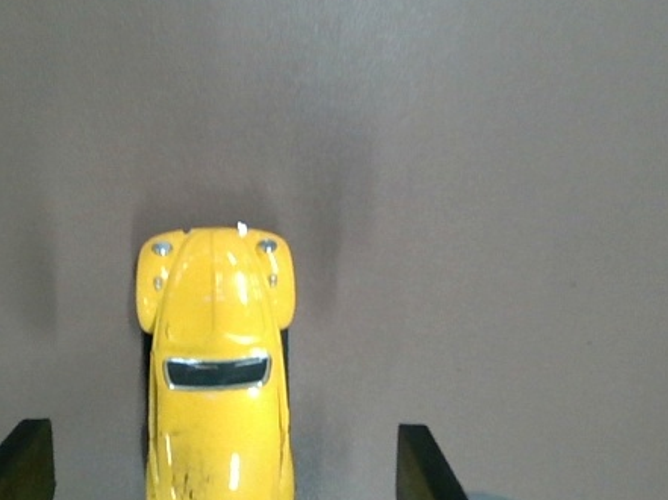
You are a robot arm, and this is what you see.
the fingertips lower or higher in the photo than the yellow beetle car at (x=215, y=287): Lower.
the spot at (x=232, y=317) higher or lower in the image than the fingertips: Higher.
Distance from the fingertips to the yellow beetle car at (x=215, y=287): 4.3 centimeters.
